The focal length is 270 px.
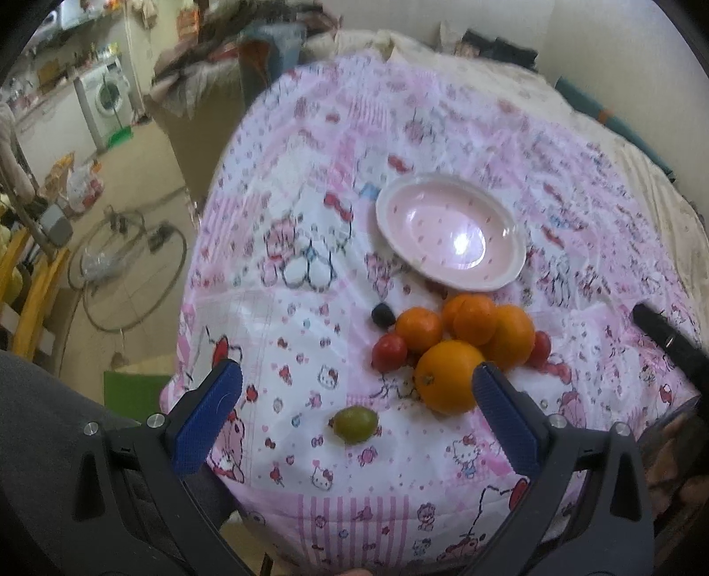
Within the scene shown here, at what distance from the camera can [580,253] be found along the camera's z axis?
333mm

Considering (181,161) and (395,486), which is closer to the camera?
(395,486)

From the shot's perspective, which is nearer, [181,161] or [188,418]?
[188,418]

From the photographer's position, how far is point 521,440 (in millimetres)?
60

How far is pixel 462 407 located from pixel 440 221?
0.240 meters

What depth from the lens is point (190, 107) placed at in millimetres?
516

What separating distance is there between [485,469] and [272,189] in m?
0.380

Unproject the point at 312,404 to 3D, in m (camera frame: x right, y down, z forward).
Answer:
(-0.034, 0.093, 0.194)

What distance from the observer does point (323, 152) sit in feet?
1.207

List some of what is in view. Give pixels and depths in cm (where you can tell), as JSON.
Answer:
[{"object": "washing machine", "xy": [107, 95]}, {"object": "green fruit", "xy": [356, 424], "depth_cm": 17.6}, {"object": "dark plum", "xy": [382, 315], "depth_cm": 24.3}, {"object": "empty pink plate", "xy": [450, 233], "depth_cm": 33.6}]

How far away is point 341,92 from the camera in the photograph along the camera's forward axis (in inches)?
18.11

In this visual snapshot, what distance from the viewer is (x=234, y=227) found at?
0.315 meters

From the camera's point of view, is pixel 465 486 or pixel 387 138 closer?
pixel 465 486

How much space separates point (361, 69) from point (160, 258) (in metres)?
0.937

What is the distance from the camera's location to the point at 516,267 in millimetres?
287

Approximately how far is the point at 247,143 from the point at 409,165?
0.255 meters

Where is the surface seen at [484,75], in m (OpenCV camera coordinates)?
(0.596, -0.971, 0.886)

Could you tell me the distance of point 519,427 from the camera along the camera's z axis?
6.3 centimetres
